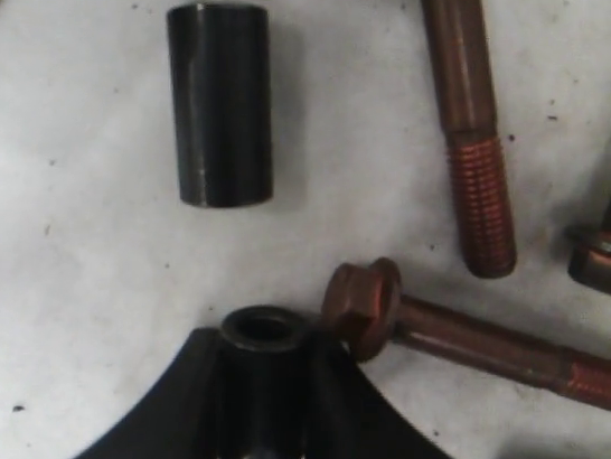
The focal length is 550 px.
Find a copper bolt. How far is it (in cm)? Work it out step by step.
Location: (368, 312)
Edge pixels: (325, 300), (569, 348)
Size in the image = √((569 − 325)² + (348 − 300)²) = 249 px
Real size ≈ 5.0 cm
Distance = focal length × real size / size in the image = 550 × 5.0 / 249 = 11.0 cm
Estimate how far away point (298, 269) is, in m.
0.115
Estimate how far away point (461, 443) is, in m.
0.122
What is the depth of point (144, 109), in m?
0.109
